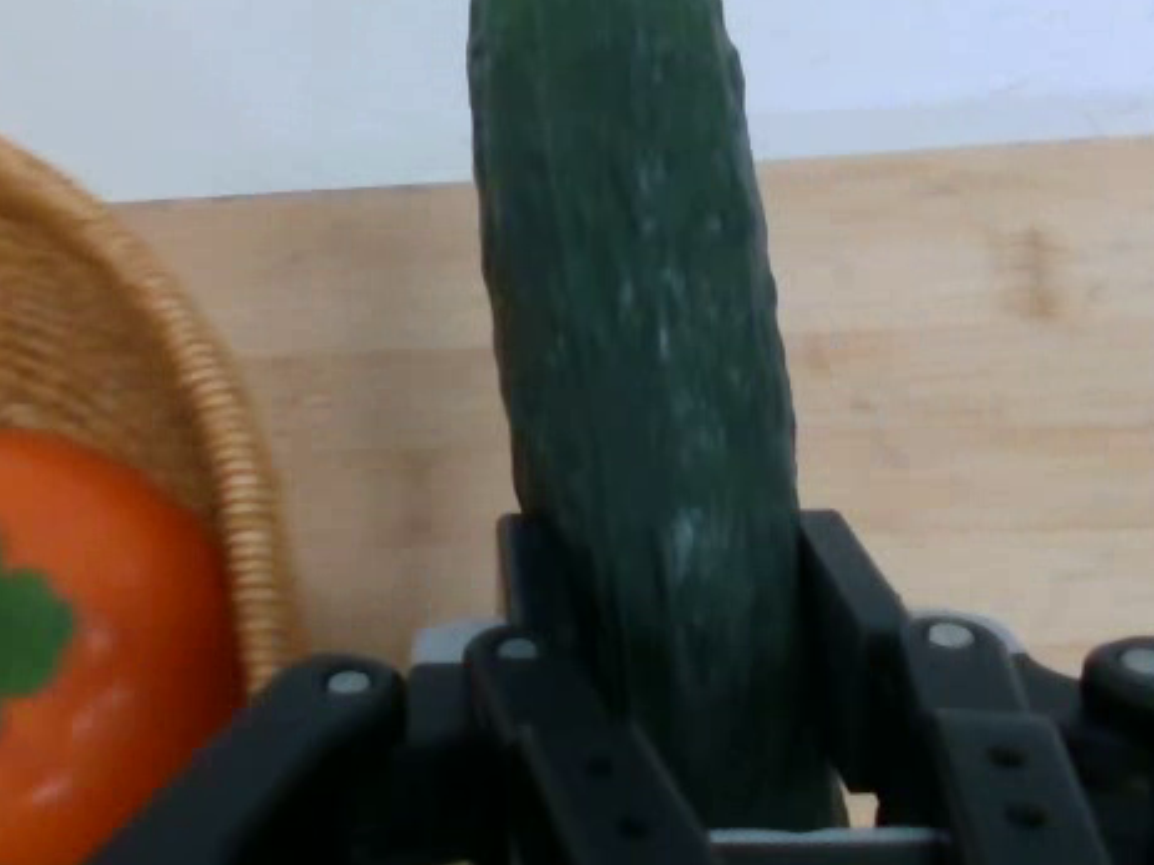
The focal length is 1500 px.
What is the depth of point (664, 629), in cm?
16.9
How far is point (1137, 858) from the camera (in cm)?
14.2
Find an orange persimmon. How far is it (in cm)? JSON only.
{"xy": [11, 641], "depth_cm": 27.8}
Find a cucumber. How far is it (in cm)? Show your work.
Position in the image: (636, 330)
Edge pixels: (498, 357), (776, 315)
Apparent span = √((776 - 498)² + (357 - 315)²) = 281 px
True span ≈ 3.4 cm
Distance = focal length · true span / apparent span = 1500 · 3.4 / 281 = 18.1 cm
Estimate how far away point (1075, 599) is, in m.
0.306
